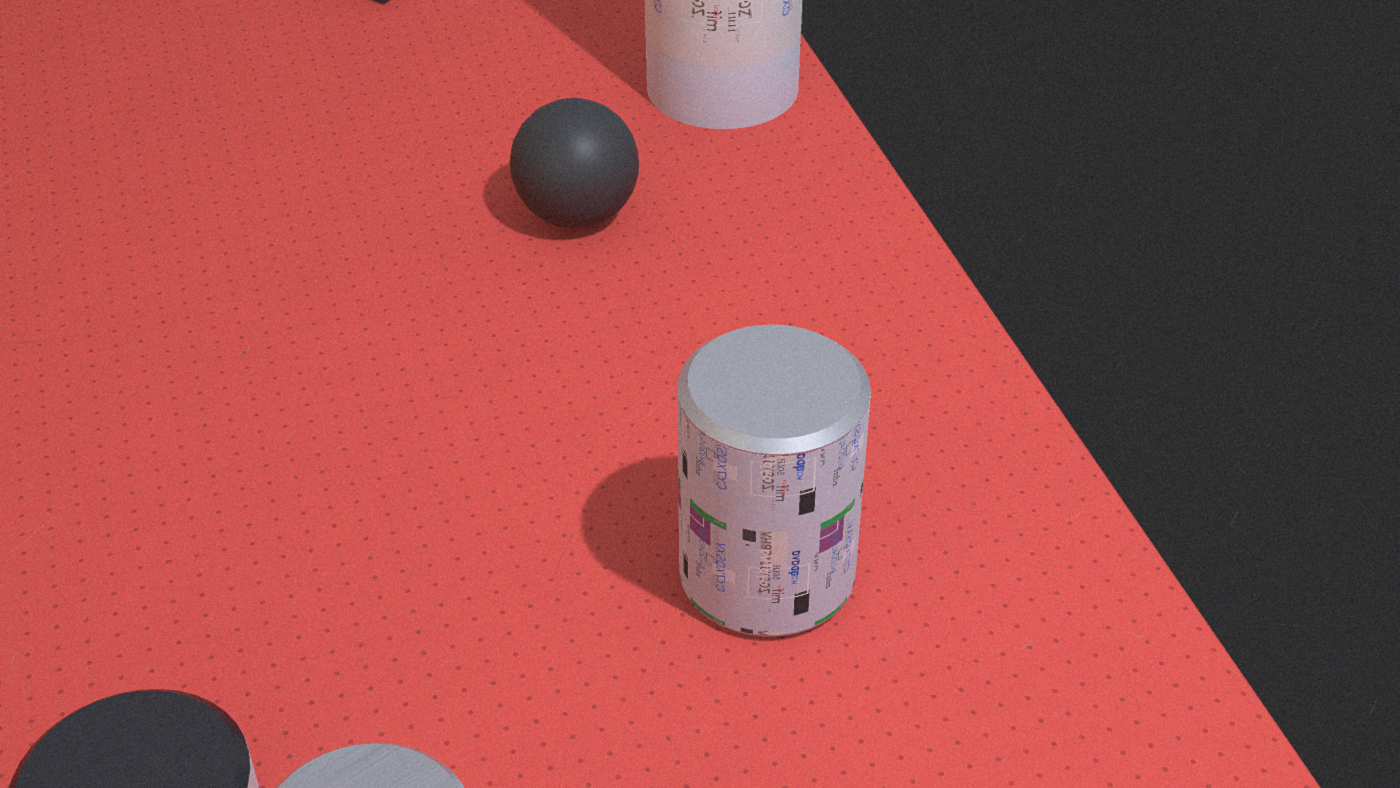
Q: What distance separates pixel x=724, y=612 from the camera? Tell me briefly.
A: Pixel x=724, y=612 appears at a camera distance of 0.727 meters.
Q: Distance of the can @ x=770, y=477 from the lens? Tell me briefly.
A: The can @ x=770, y=477 sits 0.669 meters from the camera.
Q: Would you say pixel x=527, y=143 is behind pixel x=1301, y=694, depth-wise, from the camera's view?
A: No.
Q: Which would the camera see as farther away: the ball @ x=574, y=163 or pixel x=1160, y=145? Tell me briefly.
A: Between the ball @ x=574, y=163 and pixel x=1160, y=145, the object deeper in the scene is pixel x=1160, y=145.
